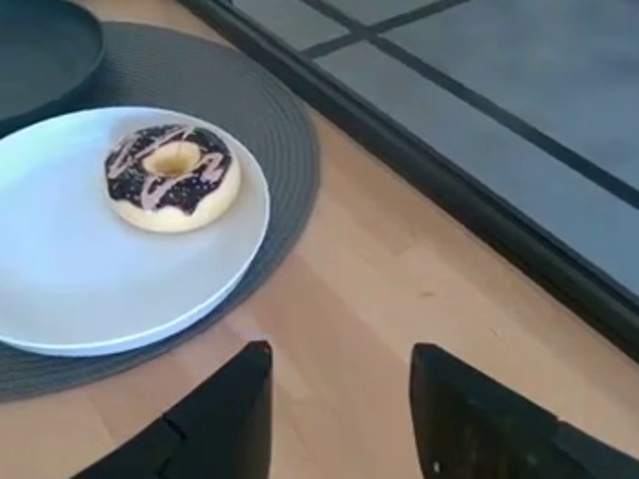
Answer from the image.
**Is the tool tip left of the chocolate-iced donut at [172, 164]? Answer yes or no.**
no

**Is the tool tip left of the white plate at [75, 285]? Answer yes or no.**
no

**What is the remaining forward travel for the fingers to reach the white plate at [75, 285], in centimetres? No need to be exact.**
Approx. 21 centimetres.

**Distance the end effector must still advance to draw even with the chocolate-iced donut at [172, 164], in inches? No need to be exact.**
The chocolate-iced donut at [172, 164] is 10 inches ahead.

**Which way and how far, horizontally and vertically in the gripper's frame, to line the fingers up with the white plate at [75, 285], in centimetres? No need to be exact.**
Move the gripper 13 centimetres to the left and 6 centimetres down.

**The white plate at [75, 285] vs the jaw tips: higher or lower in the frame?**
In the frame, the white plate at [75, 285] appears higher than the jaw tips.

